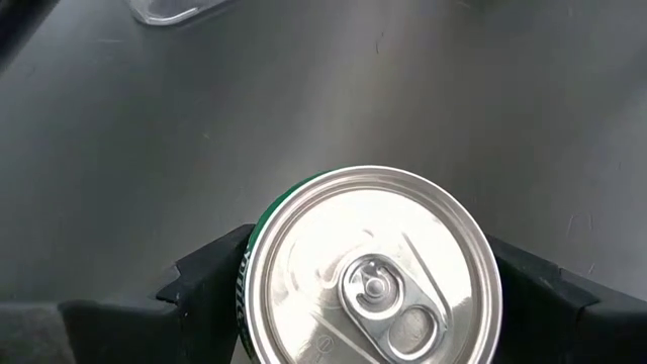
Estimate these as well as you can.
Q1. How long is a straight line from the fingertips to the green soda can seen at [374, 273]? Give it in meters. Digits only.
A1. 0.037

